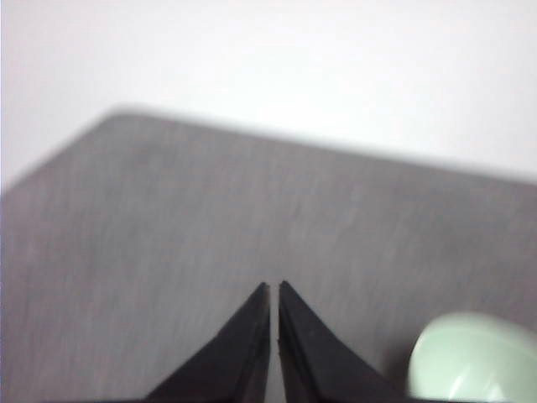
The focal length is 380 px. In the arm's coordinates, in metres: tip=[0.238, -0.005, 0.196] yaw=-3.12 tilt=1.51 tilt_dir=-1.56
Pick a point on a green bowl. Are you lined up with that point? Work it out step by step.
Green bowl: pixel (476, 357)
Spot straight below the gripper: below the image
Gap right in the image ≈ 0.184 m
Gap up in the image ≈ 0.130 m
Image right, in the arm's axes = (cos(yaw), sin(yaw)) = (cos(-3.12), sin(-3.12)) = (-1.000, -0.022)
Image up, in the arm's axes = (-sin(yaw), cos(yaw)) = (0.022, -1.000)
Move = gap right · image right + gap up · image up = 0.184 · (-1.000, -0.022) + 0.130 · (0.022, -1.000) = (-0.181, -0.134) m
Goal = tip + move = (0.238, -0.005) + (-0.181, -0.134) = (0.057, -0.139) m
Distance to move = √((-0.181)² + (-0.134)²) = 0.225 m
Lined up (within 0.02 m)? 0.225 ≥ 0.02, so no
